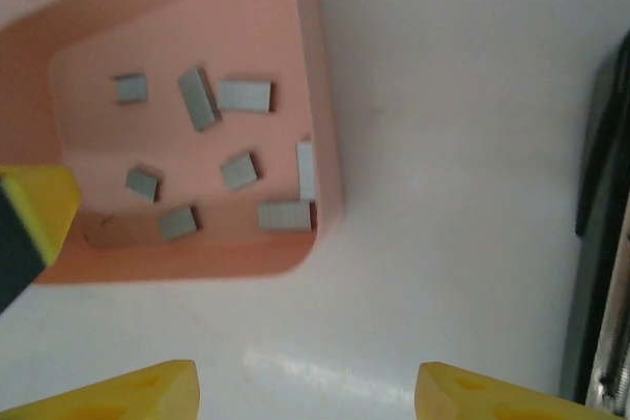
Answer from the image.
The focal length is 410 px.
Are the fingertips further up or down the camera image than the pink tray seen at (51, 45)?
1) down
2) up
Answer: 1) down
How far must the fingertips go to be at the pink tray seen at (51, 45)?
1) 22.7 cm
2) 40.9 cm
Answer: 1) 22.7 cm
